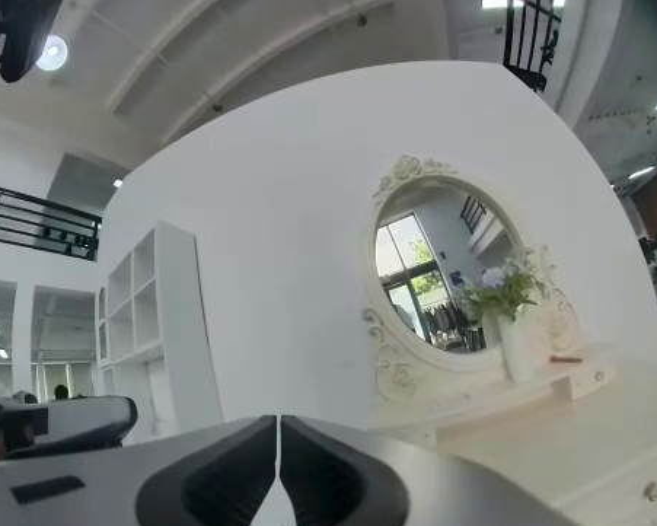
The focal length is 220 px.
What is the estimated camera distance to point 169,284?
2.774 ft

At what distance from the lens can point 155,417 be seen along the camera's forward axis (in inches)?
35.74

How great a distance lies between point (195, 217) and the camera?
1185 millimetres

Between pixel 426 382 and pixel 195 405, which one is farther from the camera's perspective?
pixel 195 405

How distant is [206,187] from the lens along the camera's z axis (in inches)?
48.26

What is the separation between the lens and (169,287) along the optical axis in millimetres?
839

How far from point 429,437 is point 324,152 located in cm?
109.1

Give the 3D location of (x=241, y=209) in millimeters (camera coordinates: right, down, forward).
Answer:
(-428, -284, 1059)

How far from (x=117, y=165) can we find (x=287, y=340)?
4.874 metres

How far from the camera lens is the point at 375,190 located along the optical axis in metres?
0.784

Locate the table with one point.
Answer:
(595, 439)

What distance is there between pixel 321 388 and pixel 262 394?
0.853 feet

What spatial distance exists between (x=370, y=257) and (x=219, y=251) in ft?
2.461

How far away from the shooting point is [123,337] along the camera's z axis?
98.0 centimetres

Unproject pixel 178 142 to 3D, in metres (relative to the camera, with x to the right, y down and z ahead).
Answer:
(-1.234, -1.131, 1.587)

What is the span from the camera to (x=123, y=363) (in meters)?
0.844

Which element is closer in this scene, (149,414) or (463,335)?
(463,335)

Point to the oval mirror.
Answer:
(456, 271)

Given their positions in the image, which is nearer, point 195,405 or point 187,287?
point 195,405
